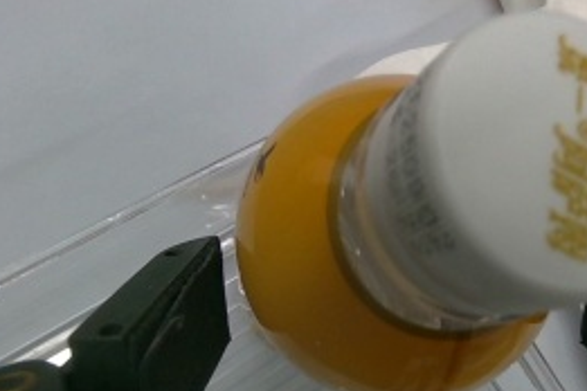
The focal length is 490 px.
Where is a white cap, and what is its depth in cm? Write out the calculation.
Position in the image: (527, 171)
Opposite edges: (497, 18), (551, 307)
Apparent size = √((551 - 497)² + (307 - 18)²) = 294 px
Actual size ≈ 2.9 cm
Depth = focal length · actual size / apparent size = 490 · 2.9 / 294 = 4.8 cm
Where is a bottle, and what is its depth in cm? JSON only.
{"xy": [464, 194], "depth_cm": 4.5}
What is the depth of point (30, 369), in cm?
6.4
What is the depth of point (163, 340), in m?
0.070
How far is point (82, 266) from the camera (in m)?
0.195
